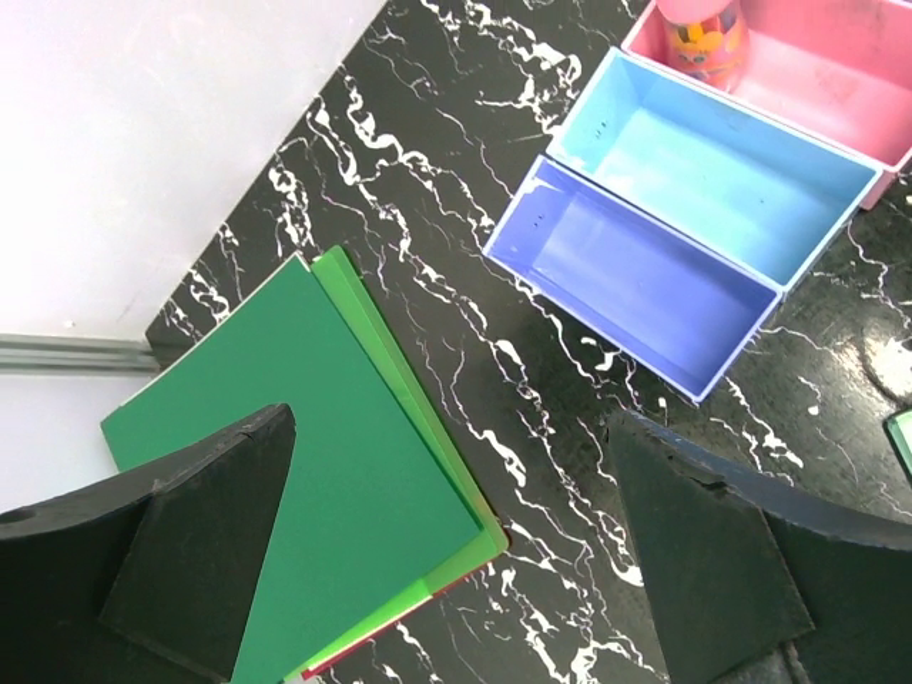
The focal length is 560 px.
The blue bin @ (758, 191) lies roughly 31.5 cm from the fingertips.
Only counting the approach direction, the green binder @ (346, 552) is forward of the fingertip plane by 8.9 cm.
Relative to the end effector, the green binder @ (346, 552) falls on the left.
